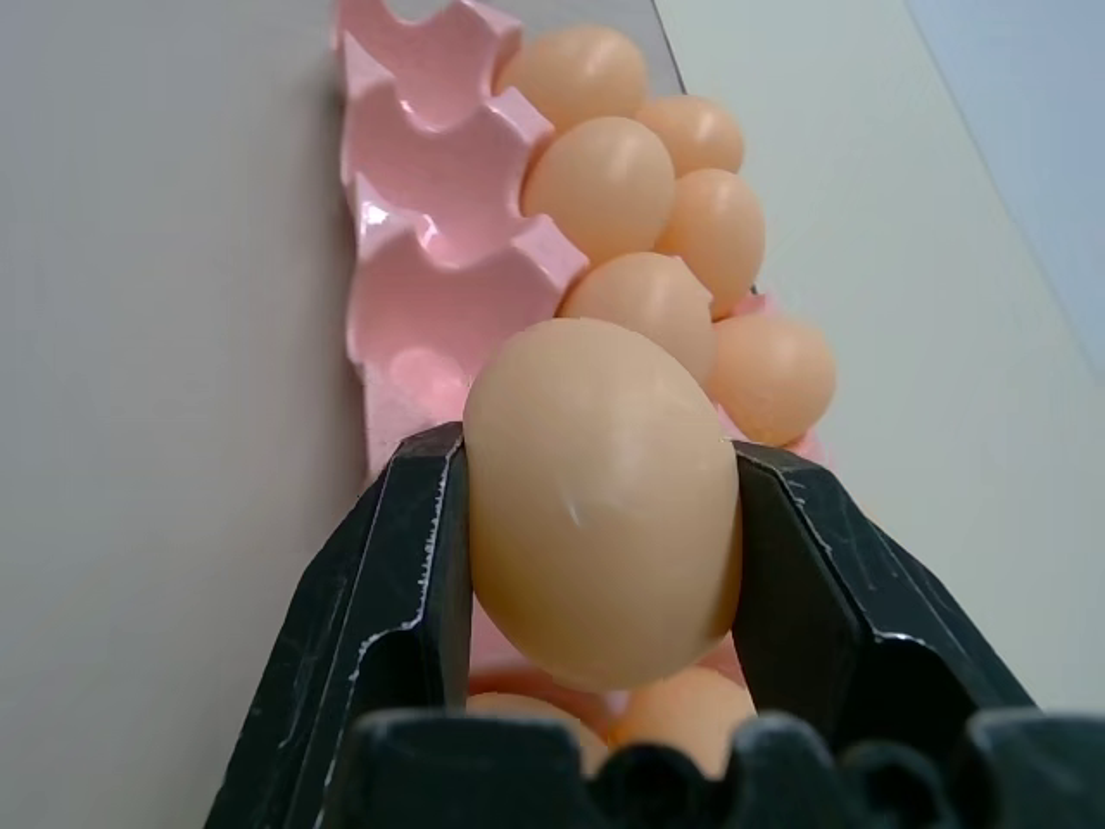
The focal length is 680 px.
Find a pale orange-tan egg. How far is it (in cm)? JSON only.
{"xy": [599, 498], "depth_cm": 7.8}
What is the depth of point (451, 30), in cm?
19.6
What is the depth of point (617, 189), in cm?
17.5
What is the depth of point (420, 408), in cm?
13.1
